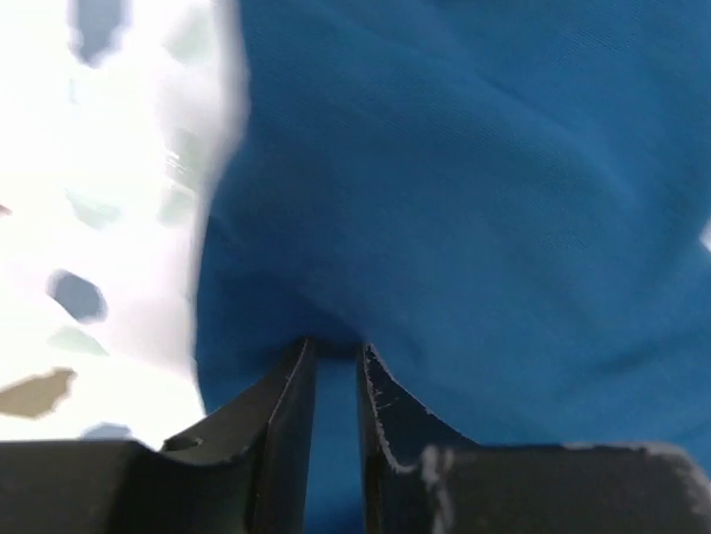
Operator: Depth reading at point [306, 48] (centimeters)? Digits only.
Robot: 11.7
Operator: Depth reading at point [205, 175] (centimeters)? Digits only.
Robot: 12.3
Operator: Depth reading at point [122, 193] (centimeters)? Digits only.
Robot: 12.0
